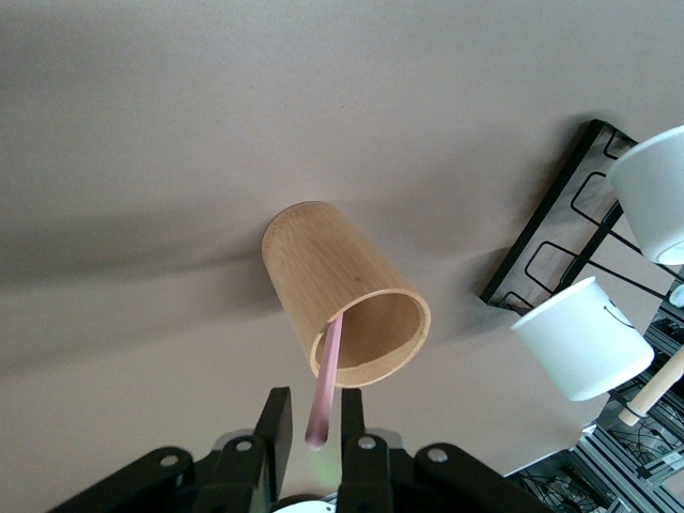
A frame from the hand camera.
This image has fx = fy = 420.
Can you confirm whether the bamboo holder located at (342, 294) is wider than 19 cm?
Answer: no
What 3D move in camera directions (left/right, up/down, forward/back) takes the bamboo holder located at (342, 294) to the position of the chopstick located at (329, 358)?
Answer: left by 0.6 cm, down by 2.7 cm and back by 4.1 cm
